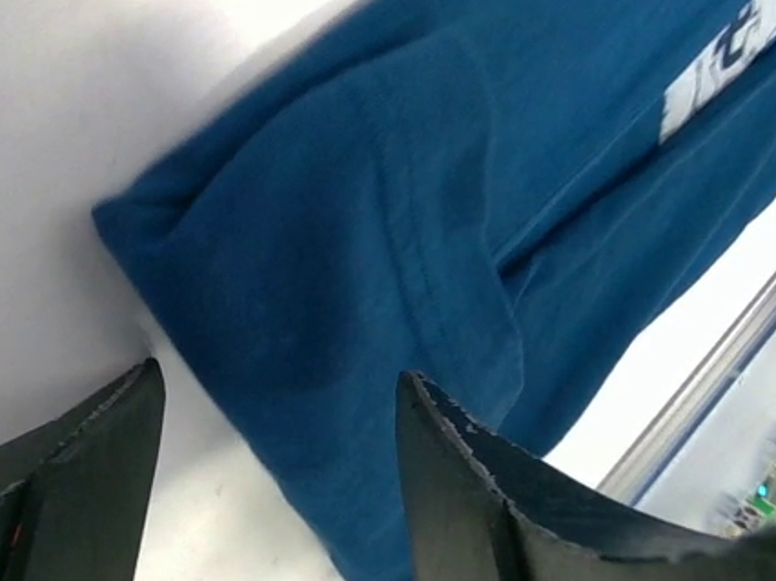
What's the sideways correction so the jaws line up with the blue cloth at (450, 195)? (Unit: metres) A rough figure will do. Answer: 0.04 metres right
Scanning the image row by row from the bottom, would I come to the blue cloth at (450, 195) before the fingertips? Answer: no
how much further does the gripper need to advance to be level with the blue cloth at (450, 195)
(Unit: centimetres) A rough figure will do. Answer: 4 centimetres
